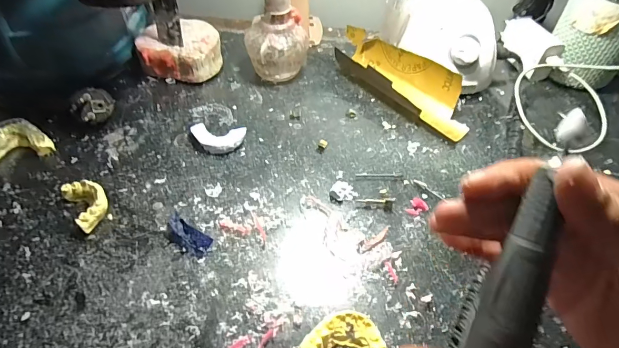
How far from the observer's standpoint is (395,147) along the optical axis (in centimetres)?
39.8

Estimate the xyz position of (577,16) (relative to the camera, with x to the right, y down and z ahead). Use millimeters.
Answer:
(315, -186, 440)

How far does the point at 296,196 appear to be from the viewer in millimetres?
346

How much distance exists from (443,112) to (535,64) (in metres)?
0.152

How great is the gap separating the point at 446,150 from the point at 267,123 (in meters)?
0.195

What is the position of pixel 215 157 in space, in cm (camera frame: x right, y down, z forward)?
(-9.4, -1.7, 37.3)

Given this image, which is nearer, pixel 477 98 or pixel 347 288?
pixel 347 288

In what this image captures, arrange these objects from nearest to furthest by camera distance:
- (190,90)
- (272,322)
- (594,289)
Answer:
(594,289)
(272,322)
(190,90)

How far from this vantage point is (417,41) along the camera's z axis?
1.600 feet

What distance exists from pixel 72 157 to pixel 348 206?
0.268m

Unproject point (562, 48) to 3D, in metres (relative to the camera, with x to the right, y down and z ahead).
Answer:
(0.313, -0.155, 0.462)

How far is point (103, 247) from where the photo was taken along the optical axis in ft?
0.985

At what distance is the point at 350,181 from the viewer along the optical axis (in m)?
0.362

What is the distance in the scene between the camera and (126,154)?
37.0 cm

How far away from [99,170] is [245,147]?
0.453 feet

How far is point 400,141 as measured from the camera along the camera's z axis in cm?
40.5

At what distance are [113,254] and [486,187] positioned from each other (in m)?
0.274

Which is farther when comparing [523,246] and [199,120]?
[199,120]

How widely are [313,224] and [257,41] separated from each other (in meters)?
0.227

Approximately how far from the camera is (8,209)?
1.048ft

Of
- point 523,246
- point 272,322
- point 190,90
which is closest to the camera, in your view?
point 523,246

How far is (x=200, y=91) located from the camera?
1.460 feet
